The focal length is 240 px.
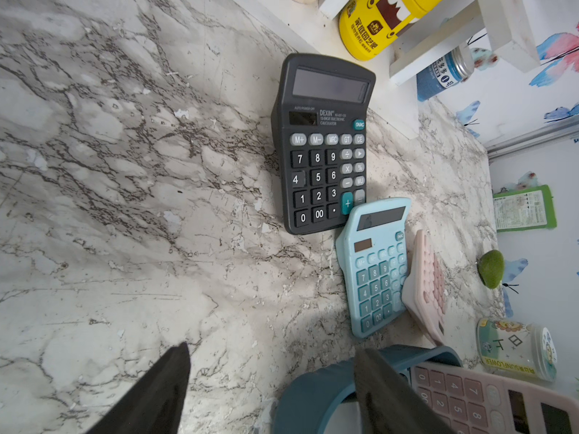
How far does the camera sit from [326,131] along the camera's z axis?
0.243 meters

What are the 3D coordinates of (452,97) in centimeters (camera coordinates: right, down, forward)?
(35.9, -24.9, 57.9)

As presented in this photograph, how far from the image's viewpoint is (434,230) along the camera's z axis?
1.493 feet

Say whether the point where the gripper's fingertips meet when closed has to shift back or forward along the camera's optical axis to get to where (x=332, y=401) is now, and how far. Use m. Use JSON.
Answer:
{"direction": "forward", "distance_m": 0.075}

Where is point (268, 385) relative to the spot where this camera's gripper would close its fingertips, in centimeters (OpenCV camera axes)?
(-1.2, 9.0, 12.2)

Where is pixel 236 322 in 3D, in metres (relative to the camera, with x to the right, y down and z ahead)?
(-0.047, 0.086, 0.207)

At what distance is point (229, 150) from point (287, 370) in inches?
8.04

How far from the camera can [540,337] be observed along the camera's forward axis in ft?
1.406

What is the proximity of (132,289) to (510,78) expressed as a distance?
2.434 ft

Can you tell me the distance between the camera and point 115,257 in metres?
0.161

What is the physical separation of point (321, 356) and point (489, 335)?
0.403 meters

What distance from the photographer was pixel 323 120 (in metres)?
0.238

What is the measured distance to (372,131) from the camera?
1.263ft

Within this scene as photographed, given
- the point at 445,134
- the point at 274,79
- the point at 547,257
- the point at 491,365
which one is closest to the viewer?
the point at 274,79

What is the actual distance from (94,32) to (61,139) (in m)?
0.086

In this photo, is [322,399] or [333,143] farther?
[333,143]

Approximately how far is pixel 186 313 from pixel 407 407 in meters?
0.164

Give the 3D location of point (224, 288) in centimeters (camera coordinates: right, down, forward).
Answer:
(-5.7, 5.8, 20.6)

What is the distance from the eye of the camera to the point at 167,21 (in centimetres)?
21.3

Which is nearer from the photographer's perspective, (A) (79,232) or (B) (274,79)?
(A) (79,232)

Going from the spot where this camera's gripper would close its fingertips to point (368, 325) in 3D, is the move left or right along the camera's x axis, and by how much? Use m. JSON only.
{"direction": "right", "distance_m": 0.097}

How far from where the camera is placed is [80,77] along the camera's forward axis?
166 mm

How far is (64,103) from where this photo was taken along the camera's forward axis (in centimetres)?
15.8

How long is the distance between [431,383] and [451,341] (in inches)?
7.20

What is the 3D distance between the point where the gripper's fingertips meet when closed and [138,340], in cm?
12.3

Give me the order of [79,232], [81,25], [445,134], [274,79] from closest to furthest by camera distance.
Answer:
[79,232]
[81,25]
[274,79]
[445,134]

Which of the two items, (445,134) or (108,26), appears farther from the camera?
(445,134)
